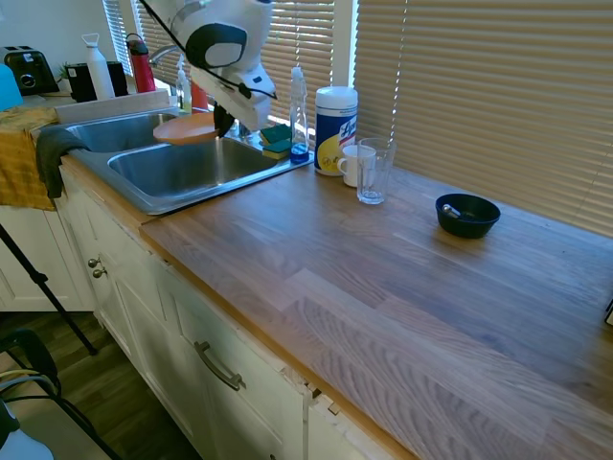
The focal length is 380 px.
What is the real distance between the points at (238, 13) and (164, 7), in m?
0.12
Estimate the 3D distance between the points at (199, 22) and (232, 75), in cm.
13.5
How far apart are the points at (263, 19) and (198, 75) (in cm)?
22.4
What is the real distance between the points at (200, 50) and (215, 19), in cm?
5.1
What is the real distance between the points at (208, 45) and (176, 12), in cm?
7.0
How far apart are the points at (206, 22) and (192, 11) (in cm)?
3.0
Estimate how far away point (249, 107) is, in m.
0.77
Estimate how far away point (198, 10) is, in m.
0.59
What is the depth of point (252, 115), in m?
0.77
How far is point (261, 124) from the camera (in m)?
0.79
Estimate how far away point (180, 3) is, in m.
0.59
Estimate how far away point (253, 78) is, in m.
0.73
